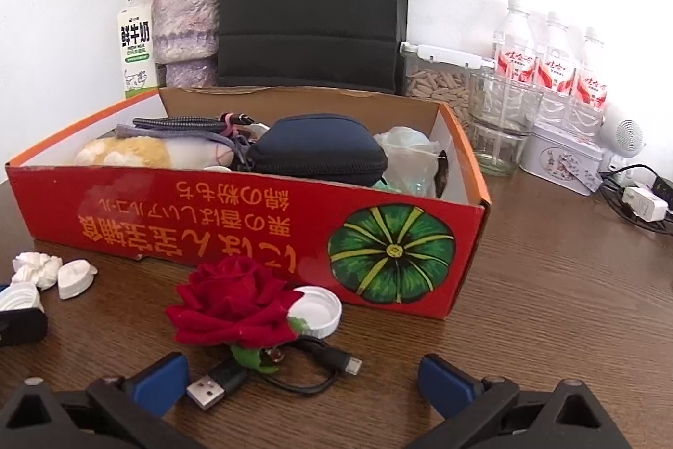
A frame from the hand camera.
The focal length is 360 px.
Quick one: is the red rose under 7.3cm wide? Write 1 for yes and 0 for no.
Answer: 1
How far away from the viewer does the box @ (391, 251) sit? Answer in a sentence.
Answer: Relative to the camera, the box @ (391, 251) sits at a depth of 16.1cm.
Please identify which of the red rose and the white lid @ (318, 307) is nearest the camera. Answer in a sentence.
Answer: Between the red rose and the white lid @ (318, 307), the one more in the foreground is the red rose.
